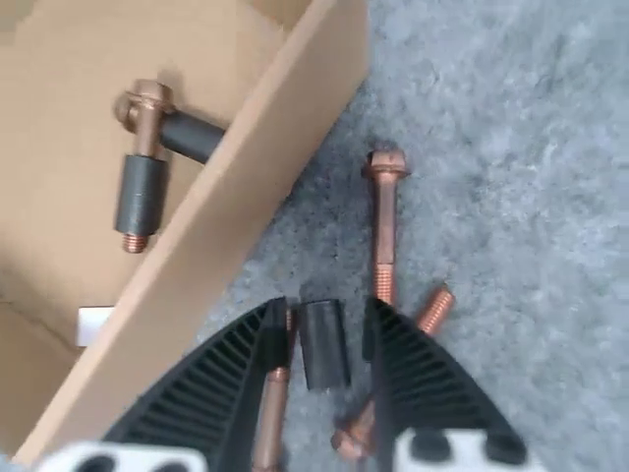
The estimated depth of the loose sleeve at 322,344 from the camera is 175 mm.
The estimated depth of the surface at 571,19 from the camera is 184 mm.
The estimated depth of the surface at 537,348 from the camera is 172 mm.
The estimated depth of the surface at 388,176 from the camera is 180 mm.
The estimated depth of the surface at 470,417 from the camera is 86 mm.
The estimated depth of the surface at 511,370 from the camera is 173 mm.
